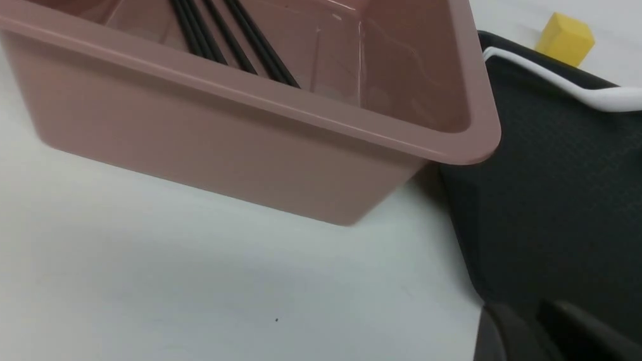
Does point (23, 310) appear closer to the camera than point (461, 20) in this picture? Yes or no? Yes
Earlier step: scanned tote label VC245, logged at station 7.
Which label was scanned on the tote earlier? VC245
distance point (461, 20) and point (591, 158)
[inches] 6.6 in
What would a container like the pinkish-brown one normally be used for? It is normally used for holding and sorting small items.
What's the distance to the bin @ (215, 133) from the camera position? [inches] 9.2 in
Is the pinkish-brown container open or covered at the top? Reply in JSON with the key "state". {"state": "open"}
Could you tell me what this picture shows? A pinkish-brown plastic container holding thin black sticks sits on a white surface, next to a black item with a white strip and a small yellow block.
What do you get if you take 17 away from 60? 43
